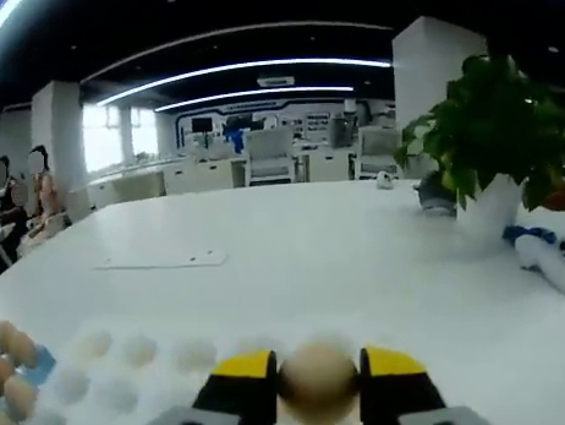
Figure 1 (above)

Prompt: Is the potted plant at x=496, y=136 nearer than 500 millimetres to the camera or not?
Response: yes

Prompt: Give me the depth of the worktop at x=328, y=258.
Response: about 369 millimetres

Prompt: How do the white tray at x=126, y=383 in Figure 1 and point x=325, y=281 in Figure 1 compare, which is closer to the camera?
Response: the white tray at x=126, y=383 in Figure 1

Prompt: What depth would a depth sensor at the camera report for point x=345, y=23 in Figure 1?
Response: about 2938 millimetres

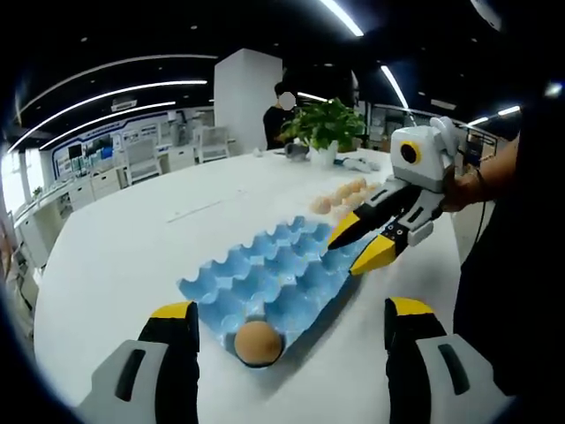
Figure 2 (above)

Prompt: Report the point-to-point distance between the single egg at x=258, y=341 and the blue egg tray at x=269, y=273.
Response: about 100 millimetres

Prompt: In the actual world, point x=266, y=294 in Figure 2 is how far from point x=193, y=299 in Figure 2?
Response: about 89 millimetres

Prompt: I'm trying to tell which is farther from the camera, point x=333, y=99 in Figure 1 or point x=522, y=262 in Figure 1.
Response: point x=333, y=99 in Figure 1

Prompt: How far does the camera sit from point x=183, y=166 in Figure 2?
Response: about 2275 millimetres

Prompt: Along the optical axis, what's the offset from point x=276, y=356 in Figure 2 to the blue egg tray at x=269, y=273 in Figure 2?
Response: about 94 millimetres

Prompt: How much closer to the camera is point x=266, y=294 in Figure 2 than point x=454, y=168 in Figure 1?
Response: 145 millimetres

